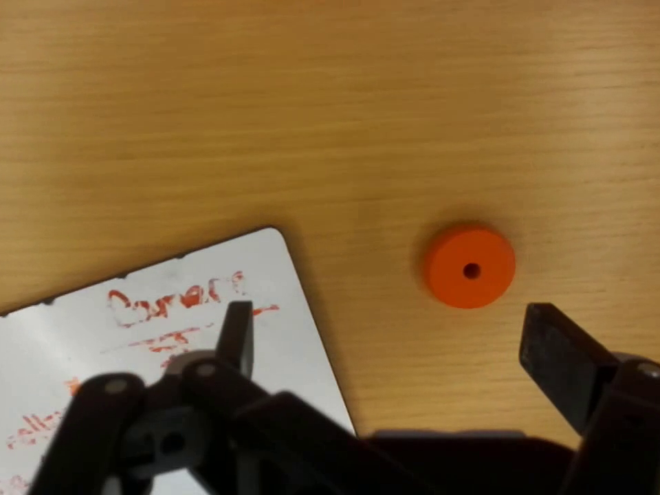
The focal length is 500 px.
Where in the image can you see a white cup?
can't see any white cup

Could you estimate how far pixel 381,193 is from the camera? (Unit: centimeters)
21.2 centimeters

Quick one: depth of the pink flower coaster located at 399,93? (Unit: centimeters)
can't see any pink flower coaster

How far is the table located at 126,138 from where the picture was taken? (Unit: centimeters)
19.8 centimeters

Under 32 centimeters from the camera, pixel 192,206? Write 1 for yes and 0 for no.
1

